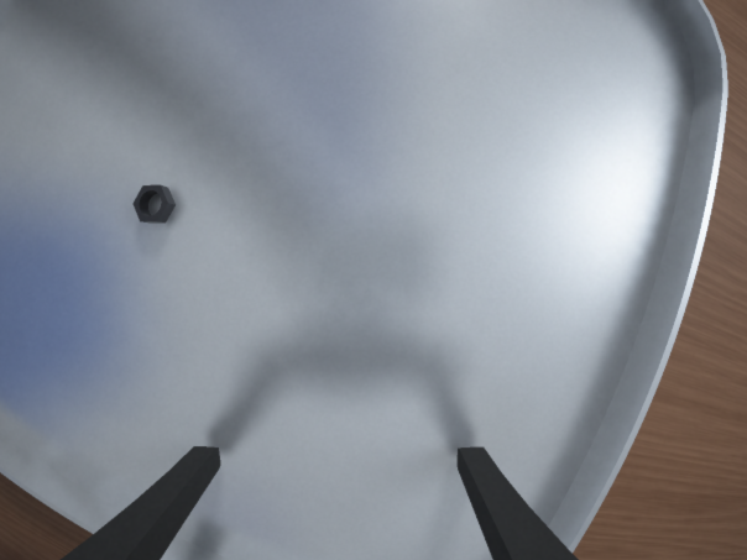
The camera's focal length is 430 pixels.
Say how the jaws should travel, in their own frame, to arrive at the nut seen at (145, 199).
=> That's 5.1 centimeters to the left, 6.9 centimeters up and 0.2 centimeters forward.
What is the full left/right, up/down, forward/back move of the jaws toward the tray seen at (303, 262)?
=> The fingertips need to go 0.7 centimeters to the left, 5.1 centimeters up and 0.4 centimeters forward.
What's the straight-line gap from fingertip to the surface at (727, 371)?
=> I estimate 13.5 centimeters.
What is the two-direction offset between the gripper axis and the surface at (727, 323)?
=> 13.1 centimeters to the right and 3.3 centimeters up should do it.
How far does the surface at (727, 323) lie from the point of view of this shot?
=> 11.4 centimeters, roughly.
